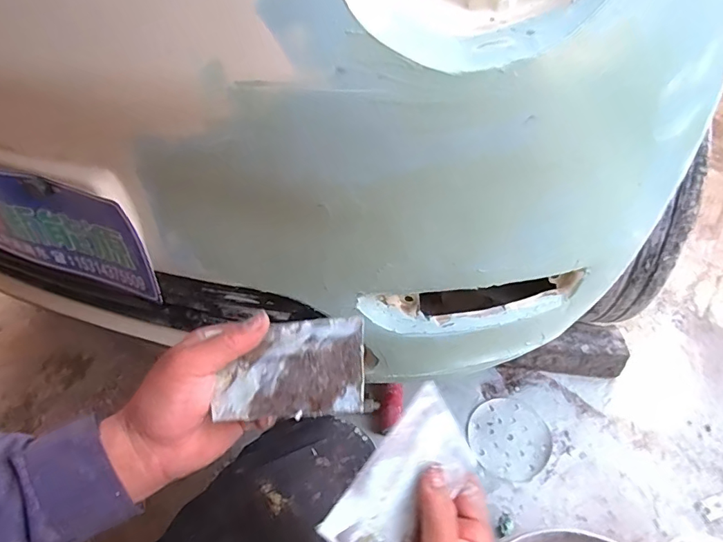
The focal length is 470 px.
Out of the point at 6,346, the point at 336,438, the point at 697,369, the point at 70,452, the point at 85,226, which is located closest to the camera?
the point at 70,452

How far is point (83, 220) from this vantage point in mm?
494

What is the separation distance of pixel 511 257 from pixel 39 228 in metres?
0.517

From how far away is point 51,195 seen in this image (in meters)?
0.481

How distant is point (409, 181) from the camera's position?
1.309 ft

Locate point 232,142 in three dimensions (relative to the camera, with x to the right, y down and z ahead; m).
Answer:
(-0.104, -0.104, 0.382)

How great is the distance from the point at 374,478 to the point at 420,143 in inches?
10.20

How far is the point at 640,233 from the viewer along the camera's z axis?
0.515m

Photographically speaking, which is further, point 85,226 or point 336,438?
point 336,438

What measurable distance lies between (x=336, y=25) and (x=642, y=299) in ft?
2.125

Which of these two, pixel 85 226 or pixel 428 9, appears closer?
pixel 428 9

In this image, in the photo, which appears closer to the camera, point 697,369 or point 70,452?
point 70,452

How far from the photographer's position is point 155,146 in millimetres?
399

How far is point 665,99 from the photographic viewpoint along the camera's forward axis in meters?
0.416

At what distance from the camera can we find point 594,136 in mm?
400

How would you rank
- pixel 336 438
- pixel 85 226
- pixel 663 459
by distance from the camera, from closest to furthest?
pixel 85 226 < pixel 336 438 < pixel 663 459

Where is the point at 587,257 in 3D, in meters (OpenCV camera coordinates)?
(0.241, -0.015, 0.501)

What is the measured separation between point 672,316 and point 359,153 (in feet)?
2.946

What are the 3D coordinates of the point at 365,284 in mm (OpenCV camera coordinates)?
(4, 14, 485)

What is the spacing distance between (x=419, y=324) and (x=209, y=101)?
12.46 inches

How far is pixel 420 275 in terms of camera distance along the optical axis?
47.6cm

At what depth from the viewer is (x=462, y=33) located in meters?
0.357

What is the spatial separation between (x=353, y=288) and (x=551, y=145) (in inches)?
8.98
